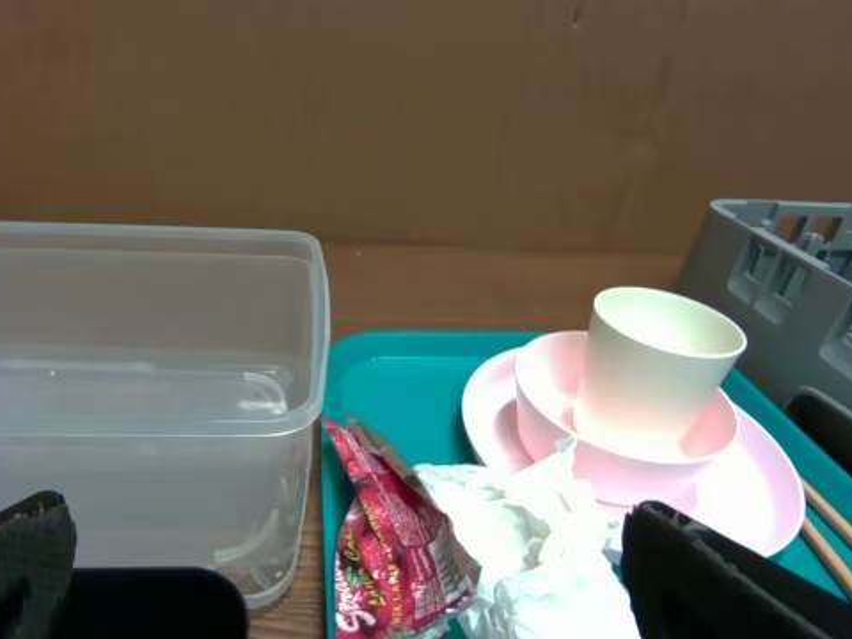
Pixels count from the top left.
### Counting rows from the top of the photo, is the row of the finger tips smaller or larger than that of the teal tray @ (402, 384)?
larger

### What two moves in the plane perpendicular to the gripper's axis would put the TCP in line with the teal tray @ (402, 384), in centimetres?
right 3.5 cm / down 14.4 cm

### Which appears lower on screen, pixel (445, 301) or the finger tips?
the finger tips

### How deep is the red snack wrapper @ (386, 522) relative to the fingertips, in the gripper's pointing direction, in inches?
about 4.6 in

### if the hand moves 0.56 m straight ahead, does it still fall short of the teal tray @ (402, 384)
no

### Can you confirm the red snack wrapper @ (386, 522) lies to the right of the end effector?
yes

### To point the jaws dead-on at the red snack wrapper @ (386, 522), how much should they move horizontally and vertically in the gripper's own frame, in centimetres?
right 1.6 cm / down 11.9 cm

